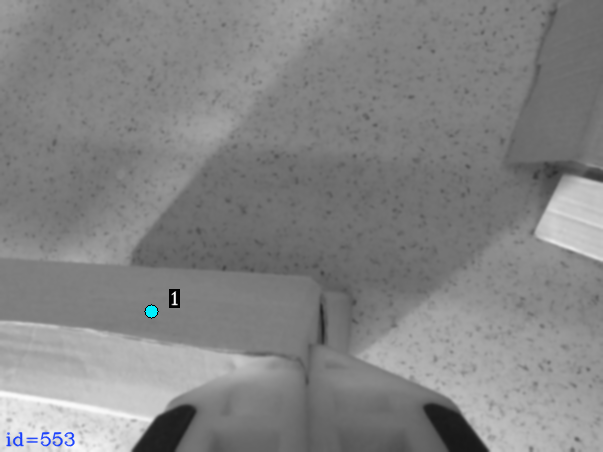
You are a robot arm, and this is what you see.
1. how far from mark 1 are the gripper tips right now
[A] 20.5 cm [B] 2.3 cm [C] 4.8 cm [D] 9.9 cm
[C] 4.8 cm
